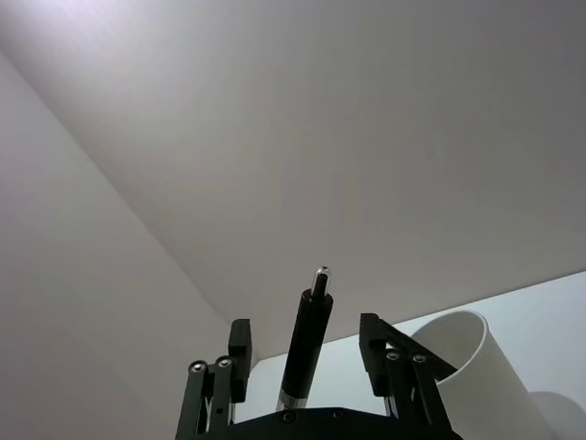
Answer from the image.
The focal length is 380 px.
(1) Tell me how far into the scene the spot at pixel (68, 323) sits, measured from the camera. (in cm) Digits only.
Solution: 66.1
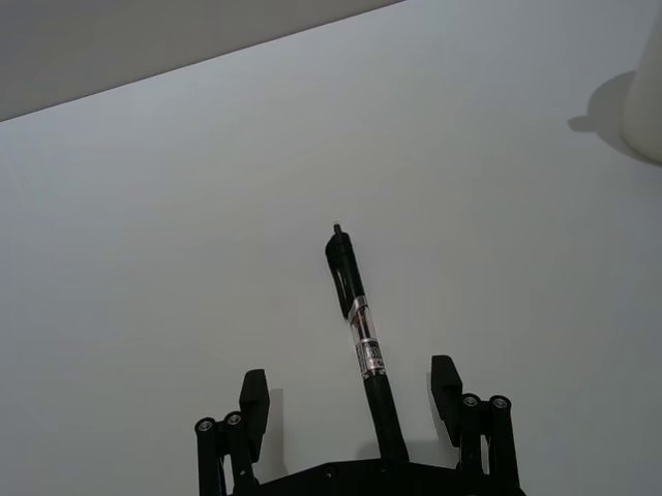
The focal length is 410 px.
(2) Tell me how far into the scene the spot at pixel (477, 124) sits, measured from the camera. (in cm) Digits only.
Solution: 27.0
